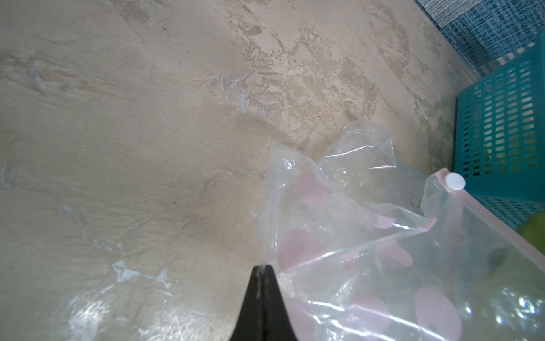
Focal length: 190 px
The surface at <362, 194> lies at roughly 23.1 cm from the camera.
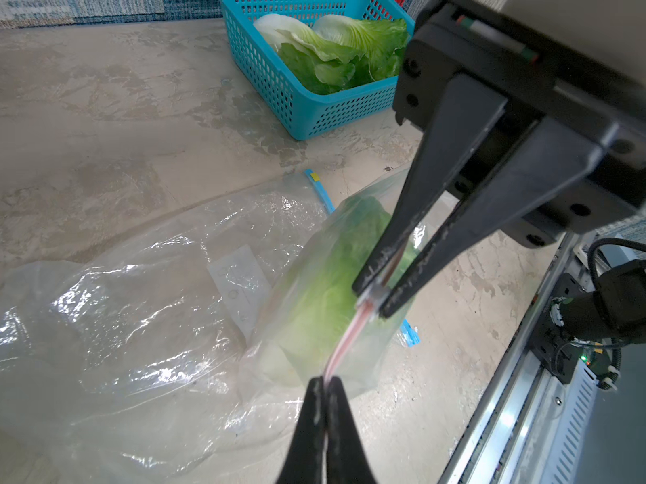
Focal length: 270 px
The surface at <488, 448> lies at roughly 32.2 cm from the camera.
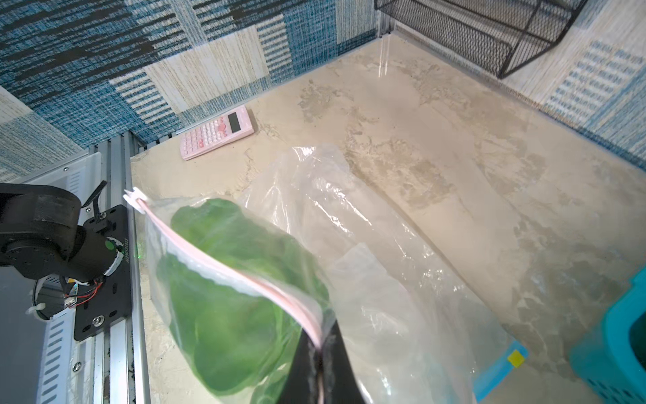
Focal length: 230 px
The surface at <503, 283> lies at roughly 27.9 cm from the camera.
